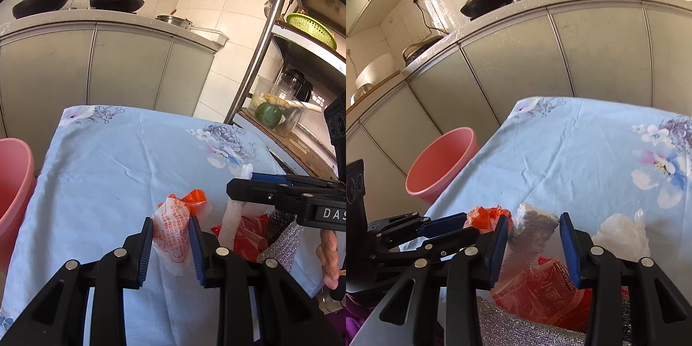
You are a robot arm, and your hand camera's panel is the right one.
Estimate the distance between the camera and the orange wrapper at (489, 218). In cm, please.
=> 15.4 cm.
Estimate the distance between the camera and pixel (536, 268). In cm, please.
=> 12.7 cm.
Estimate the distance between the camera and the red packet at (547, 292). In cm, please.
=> 11.3 cm.
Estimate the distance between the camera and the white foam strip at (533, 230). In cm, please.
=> 11.4 cm.
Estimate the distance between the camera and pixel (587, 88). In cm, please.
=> 65.1 cm.
